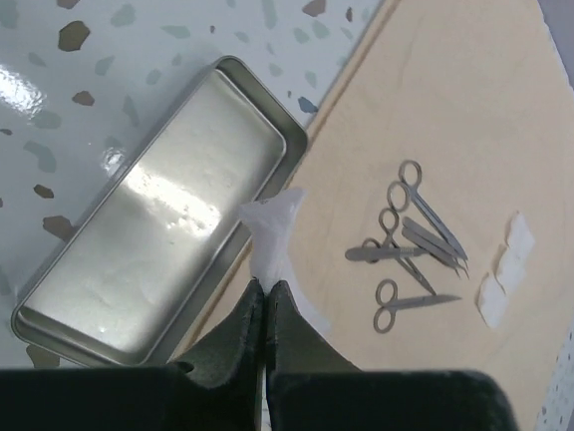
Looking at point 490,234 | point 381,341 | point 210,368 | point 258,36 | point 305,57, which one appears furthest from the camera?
point 490,234

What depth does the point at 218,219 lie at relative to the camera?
276mm

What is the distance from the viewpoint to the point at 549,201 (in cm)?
55.7

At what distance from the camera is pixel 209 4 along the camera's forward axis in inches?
10.30

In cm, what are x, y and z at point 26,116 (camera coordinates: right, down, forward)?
(-14.0, -5.3, 21.0)

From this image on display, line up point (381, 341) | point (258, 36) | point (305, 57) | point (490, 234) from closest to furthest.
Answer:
1. point (258, 36)
2. point (305, 57)
3. point (381, 341)
4. point (490, 234)

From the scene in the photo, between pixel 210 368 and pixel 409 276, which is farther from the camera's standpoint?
pixel 409 276

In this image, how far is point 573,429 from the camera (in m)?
0.687

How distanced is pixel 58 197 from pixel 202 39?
13.6cm

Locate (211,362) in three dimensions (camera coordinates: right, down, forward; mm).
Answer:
(-15, 29, 77)

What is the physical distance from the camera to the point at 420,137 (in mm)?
385

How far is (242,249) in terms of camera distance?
0.918 feet

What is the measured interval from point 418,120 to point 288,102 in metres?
0.151

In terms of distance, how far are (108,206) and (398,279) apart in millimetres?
273

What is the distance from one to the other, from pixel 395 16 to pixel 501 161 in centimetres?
23.6

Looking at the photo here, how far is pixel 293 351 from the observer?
0.083 m

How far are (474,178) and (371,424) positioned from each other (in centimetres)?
47.0

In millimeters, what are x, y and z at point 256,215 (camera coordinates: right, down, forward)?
(-12, 0, 160)

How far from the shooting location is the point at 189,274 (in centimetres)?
26.6

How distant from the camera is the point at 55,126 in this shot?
0.713ft

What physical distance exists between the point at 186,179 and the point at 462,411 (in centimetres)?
24.8

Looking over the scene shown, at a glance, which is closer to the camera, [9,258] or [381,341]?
[9,258]

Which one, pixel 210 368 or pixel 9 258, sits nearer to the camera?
pixel 210 368
